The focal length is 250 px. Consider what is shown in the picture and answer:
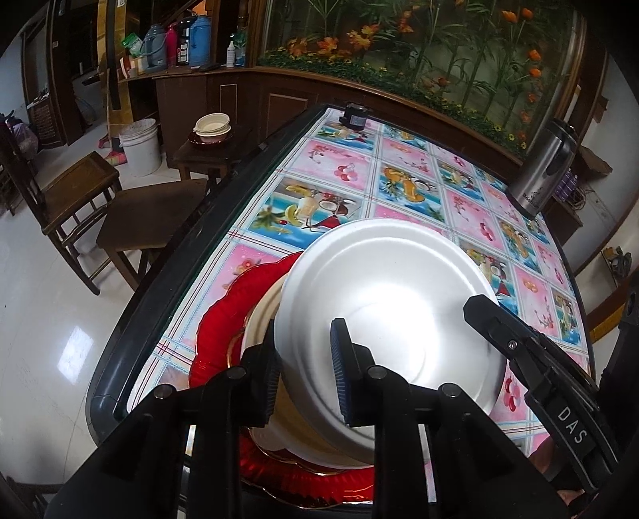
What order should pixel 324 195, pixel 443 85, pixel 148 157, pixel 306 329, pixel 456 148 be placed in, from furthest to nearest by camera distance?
pixel 148 157 > pixel 456 148 > pixel 443 85 > pixel 324 195 > pixel 306 329

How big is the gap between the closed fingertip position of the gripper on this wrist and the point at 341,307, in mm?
21

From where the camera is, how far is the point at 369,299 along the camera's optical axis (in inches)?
5.49

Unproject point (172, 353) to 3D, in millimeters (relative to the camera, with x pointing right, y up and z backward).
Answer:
(-117, -79, -180)

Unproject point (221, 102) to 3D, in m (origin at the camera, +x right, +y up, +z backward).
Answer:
(-0.496, 0.918, -1.135)

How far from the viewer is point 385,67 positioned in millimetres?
949

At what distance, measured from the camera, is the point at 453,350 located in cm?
12.4

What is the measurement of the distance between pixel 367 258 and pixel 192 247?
0.646 ft

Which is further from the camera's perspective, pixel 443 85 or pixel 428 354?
pixel 443 85

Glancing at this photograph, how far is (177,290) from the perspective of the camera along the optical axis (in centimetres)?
21.7

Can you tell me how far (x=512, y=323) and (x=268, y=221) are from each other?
26.4 cm

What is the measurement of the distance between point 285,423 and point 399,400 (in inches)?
2.49

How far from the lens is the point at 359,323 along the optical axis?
134 mm

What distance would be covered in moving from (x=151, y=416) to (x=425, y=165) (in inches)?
23.18

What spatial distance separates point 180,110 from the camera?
3.725ft

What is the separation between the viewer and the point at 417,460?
40mm

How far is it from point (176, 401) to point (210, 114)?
1.103 metres

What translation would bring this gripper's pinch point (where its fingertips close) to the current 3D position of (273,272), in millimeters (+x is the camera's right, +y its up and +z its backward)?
(-27, 27, -66)

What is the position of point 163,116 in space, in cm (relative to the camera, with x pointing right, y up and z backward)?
(-93.1, 93.6, -118.3)

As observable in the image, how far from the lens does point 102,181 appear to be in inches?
26.50

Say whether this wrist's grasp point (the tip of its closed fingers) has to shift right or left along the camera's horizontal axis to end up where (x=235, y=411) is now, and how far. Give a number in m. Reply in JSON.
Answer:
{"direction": "left", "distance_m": 0.022}

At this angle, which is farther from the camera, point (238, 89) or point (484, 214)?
point (238, 89)

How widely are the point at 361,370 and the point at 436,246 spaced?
0.095 metres

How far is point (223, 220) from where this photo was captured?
0.281 metres

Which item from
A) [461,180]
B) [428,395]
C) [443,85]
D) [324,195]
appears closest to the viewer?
[428,395]

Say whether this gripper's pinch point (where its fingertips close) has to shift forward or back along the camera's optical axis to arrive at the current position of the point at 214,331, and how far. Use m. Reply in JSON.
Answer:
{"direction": "forward", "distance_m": 0.027}

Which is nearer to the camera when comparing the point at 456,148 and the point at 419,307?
the point at 419,307
